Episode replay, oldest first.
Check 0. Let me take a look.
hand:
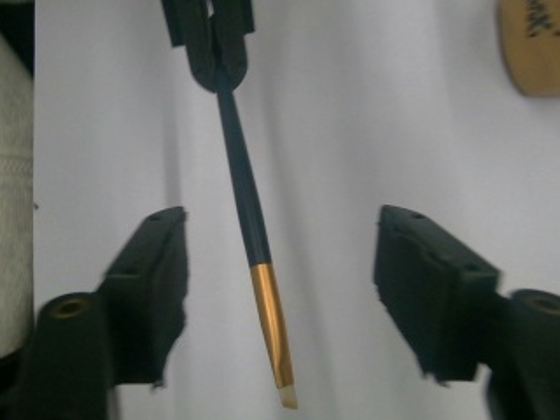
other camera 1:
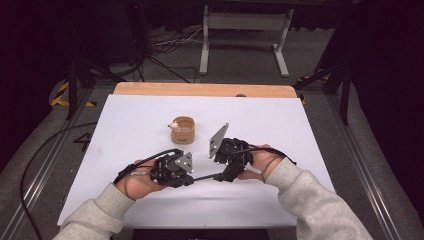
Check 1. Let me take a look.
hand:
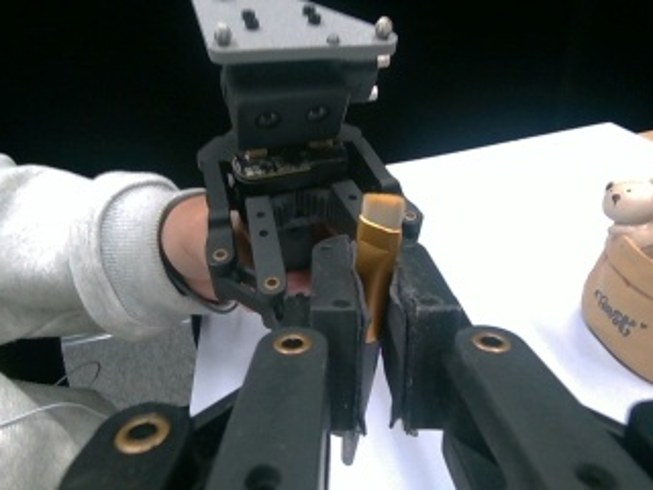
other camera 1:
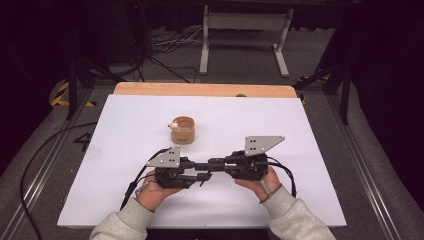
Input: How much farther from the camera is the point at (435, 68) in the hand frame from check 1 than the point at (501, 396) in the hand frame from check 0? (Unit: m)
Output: 0.977 meters
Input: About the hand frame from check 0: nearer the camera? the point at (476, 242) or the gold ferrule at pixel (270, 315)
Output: the gold ferrule at pixel (270, 315)
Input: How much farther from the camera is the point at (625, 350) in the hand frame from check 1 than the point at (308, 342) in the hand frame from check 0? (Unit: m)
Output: 0.053 meters
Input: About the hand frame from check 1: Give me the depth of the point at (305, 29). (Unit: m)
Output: 0.164 meters
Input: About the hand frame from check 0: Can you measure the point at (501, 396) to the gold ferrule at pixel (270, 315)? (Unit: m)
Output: 0.067 meters
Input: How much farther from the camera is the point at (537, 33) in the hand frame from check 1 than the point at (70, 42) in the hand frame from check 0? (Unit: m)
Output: 0.840 meters
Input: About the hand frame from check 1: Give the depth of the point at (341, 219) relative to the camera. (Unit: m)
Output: 0.186 meters
